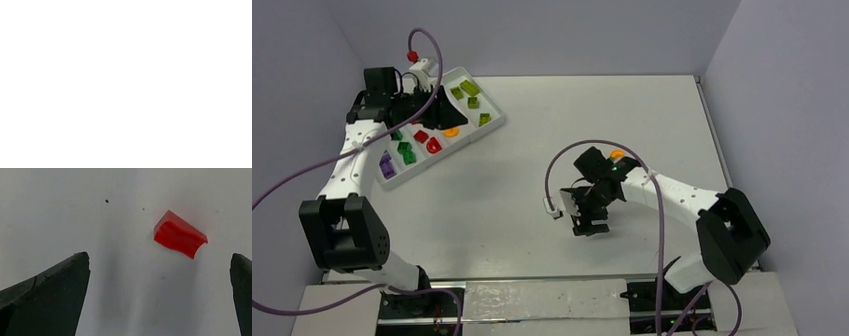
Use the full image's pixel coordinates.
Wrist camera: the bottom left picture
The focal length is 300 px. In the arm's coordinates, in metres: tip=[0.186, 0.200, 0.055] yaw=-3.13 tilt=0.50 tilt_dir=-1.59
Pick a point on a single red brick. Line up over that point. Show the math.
Single red brick: pixel (180, 234)
Where the gripper would land: (159, 235)
Gap right in the image ≈ 0.012 m
Gap up in the image ≈ -0.001 m
Image right, in the arm's axes = (cos(yaw), sin(yaw)) = (cos(-3.13), sin(-3.13)) = (-1.000, -0.012)
Image up, in the arm's axes = (-sin(yaw), cos(yaw)) = (0.012, -1.000)
Move = gap right × image right + gap up × image up = 0.012 × (-1.000, -0.012) + (-0.001) × (0.012, -1.000) = (-0.012, 0.001) m
Target = tip + move = (0.186, 0.200) + (-0.012, 0.001) = (0.174, 0.201) m
Length of the move = √((-0.012)² + 0.001²) = 0.012 m
Lined up before moving (within 0.02 m)? 0.012 < 0.02, so yes
